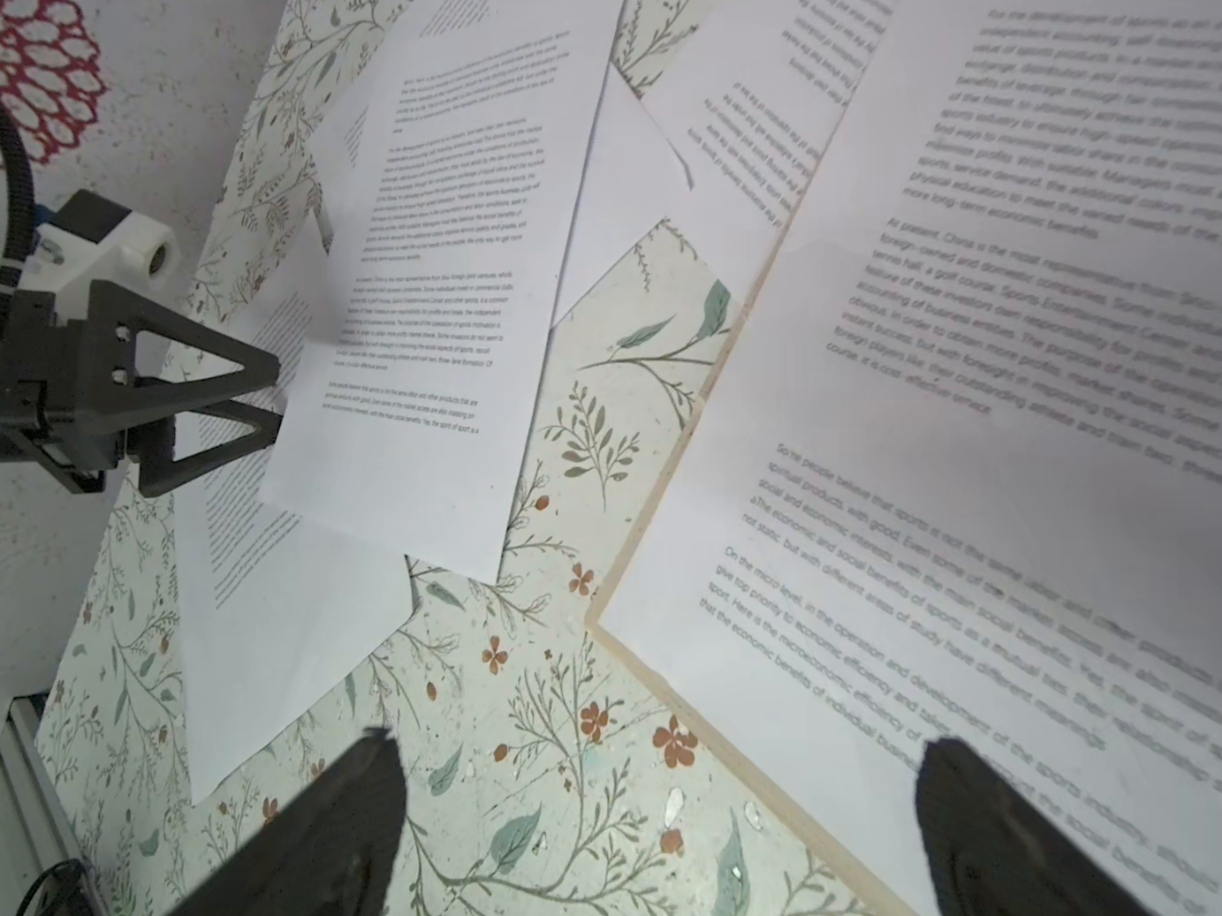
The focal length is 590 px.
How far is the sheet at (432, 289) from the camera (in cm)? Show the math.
True size: about 29.4 cm
Edges: (377, 541), (492, 17)
Size in pixels = sqrt((492 - 377)^2 + (541 - 17)^2) = 536 px
Distance from the camera = focal length * true size / size in pixels = 590 * 29.4 / 536 = 32.4 cm
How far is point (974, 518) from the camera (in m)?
0.17
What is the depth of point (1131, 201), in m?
0.17
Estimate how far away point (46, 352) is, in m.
0.27
